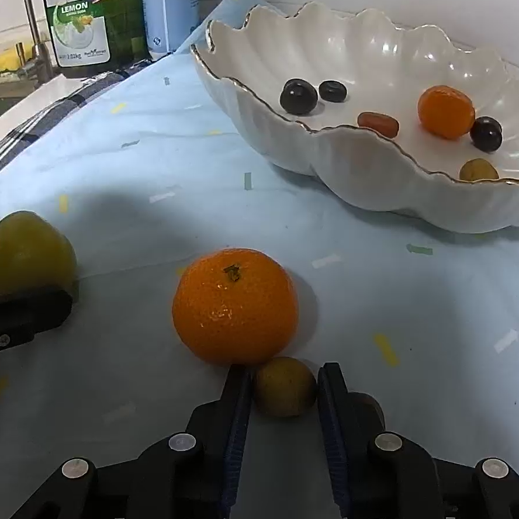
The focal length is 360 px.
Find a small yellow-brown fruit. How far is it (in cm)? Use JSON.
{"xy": [284, 387], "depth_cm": 11.7}
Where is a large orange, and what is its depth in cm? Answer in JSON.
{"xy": [234, 307], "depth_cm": 11.8}
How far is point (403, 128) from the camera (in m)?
0.245
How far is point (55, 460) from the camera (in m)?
0.105
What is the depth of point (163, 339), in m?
0.141
